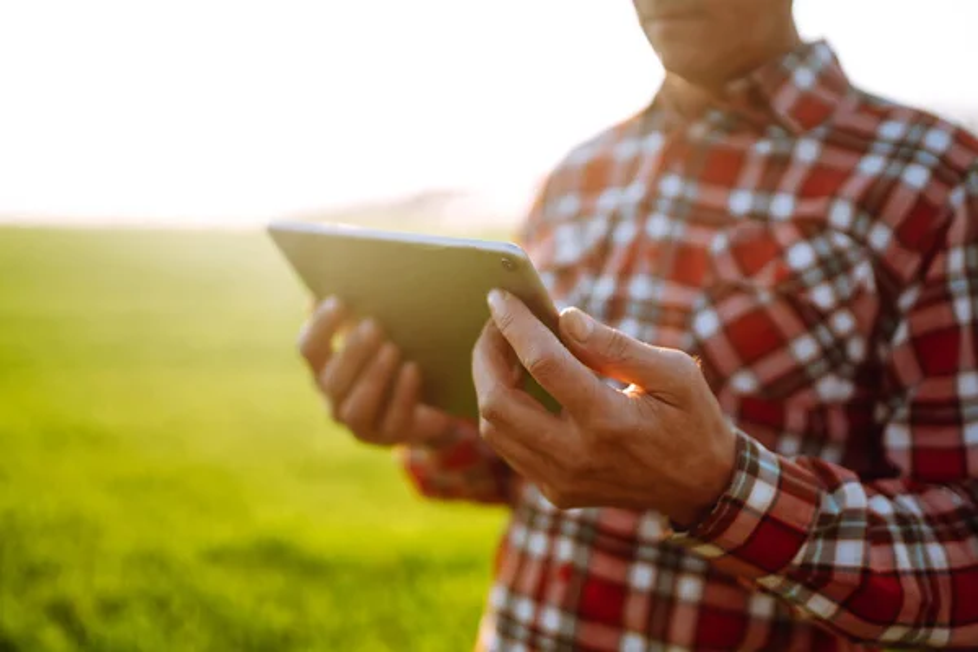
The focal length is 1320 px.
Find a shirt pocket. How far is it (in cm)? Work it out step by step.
Location: (784, 312)
Endpoints: (750, 395), (822, 222)
Span in the image = sqrt((822 - 750)^2 + (395 - 222)^2) = 187 px
Real span: about 13.9 cm
Depth = focal length * real span / span in the image = 1320 * 13.9 / 187 = 98.1 cm
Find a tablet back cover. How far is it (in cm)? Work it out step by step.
Location: (419, 295)
Endpoints: (269, 227), (556, 406)
Span in the image = sqrt((556 - 269)^2 + (406 - 227)^2) = 338 px
Real span: about 25.1 cm
Depth = focal length * real span / span in the image = 1320 * 25.1 / 338 = 98.0 cm
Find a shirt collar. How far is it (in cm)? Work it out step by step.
Location: (779, 90)
Endpoints: (654, 106), (848, 79)
Span in the image = sqrt((848 - 654)^2 + (106 - 79)^2) = 196 px
Real span: about 15.3 cm
Depth = focal length * real span / span in the image = 1320 * 15.3 / 196 = 103.0 cm
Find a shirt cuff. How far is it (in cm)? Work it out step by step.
Location: (757, 514)
Endpoints: (724, 564), (796, 465)
Span in the image = sqrt((796 - 724)^2 + (564 - 465)^2) = 122 px
Real span: about 7.9 cm
Depth = focal length * real span / span in the image = 1320 * 7.9 / 122 = 85.5 cm
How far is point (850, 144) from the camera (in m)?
1.00
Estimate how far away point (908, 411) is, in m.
0.91
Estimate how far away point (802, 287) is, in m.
0.98
